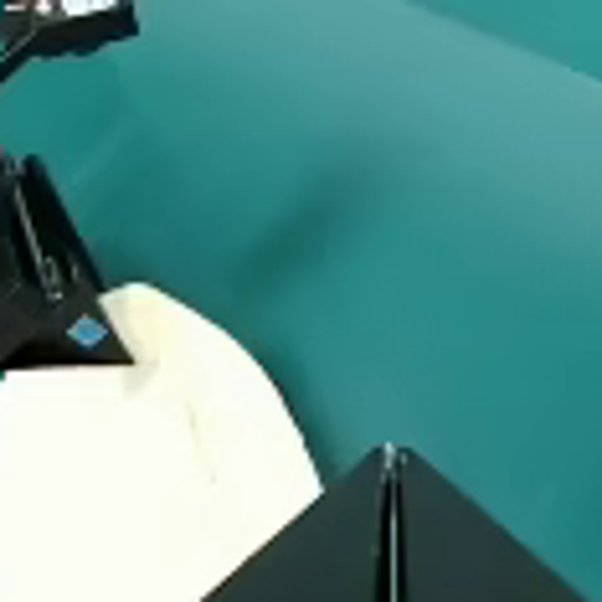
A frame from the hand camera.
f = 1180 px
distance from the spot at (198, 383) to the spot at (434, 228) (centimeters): 16
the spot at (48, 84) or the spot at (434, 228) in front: spot at (434, 228)
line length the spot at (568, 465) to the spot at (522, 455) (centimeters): 2
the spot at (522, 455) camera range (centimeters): 57
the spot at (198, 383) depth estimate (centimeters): 58
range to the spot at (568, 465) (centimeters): 56
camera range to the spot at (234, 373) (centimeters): 59
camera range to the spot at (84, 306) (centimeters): 56
